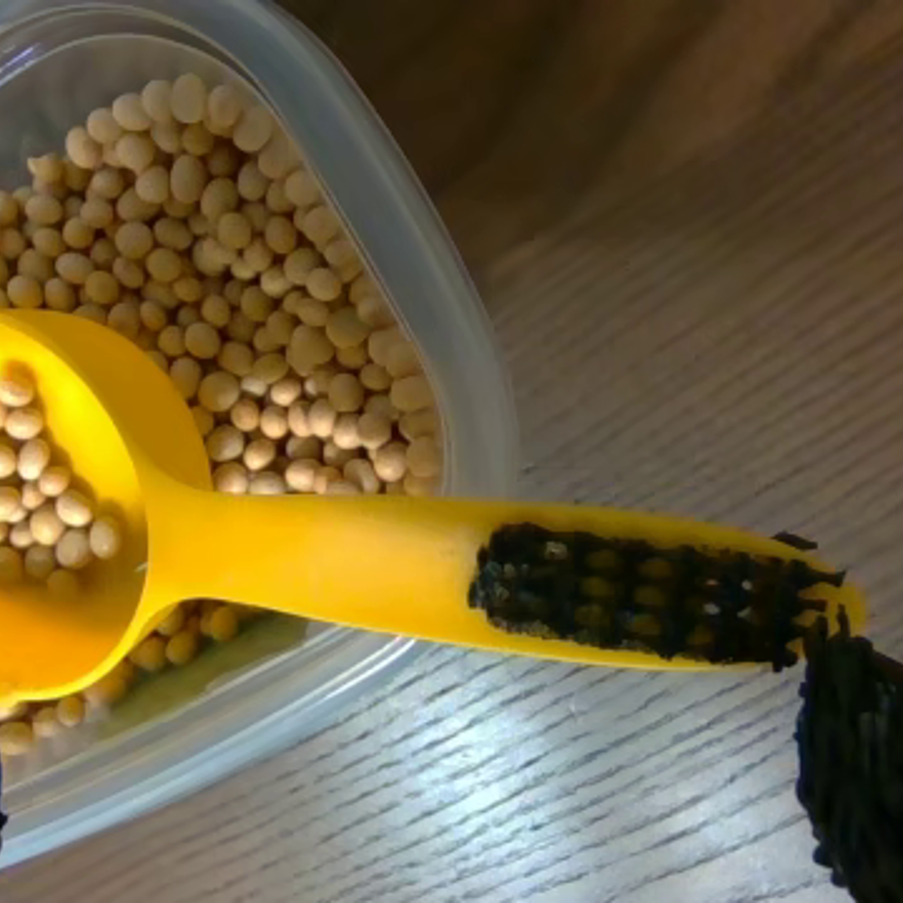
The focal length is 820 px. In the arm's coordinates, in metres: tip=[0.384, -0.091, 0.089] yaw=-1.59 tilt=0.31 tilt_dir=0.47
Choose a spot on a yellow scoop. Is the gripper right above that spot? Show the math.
Yellow scoop: at (349, 560)
Where the gripper would land: (395, 645)
Gap right in the picture ≈ -0.006 m
Gap up in the picture ≈ 0.015 m
Picture right, in the arm's axes = (cos(yaw), sin(yaw)) = (cos(-1.59), sin(-1.59)) = (-0.019, -1.000)
Picture up, in the arm's axes = (-sin(yaw), cos(yaw)) = (1.000, -0.019)
Move = gap right × picture right + gap up × picture up = -0.006 × (-0.019, -1.000) + 0.015 × (1.000, -0.019) = (0.015, 0.006) m
Goal = tip + move = (0.384, -0.091) + (0.015, 0.006) = (0.399, -0.085) m
Distance to move = √(0.015² + 0.006²) = 0.016 m
Lined up (within 0.02 m)? 0.016 < 0.02, so yes
